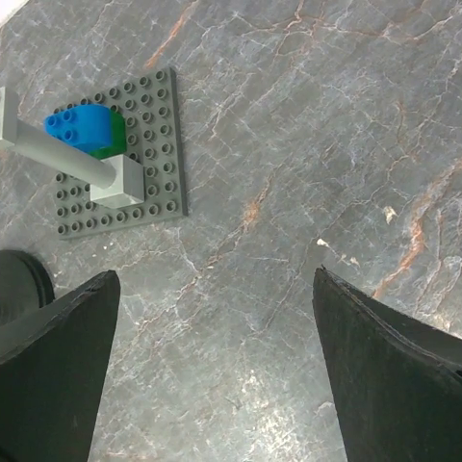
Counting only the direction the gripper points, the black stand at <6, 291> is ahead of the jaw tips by 11.7 centimetres.
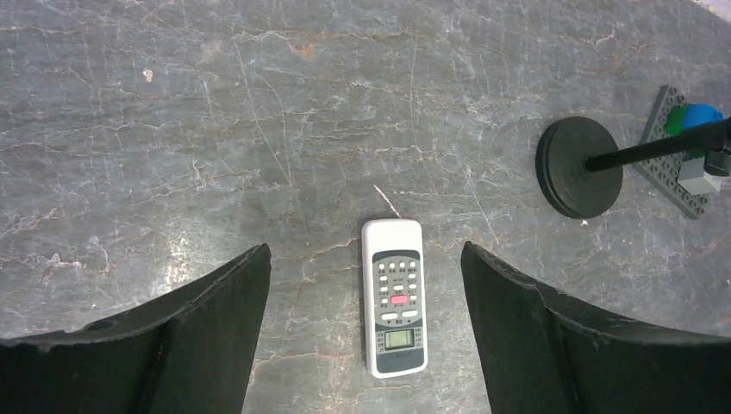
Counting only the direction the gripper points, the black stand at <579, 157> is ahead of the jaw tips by 21.5 centimetres.
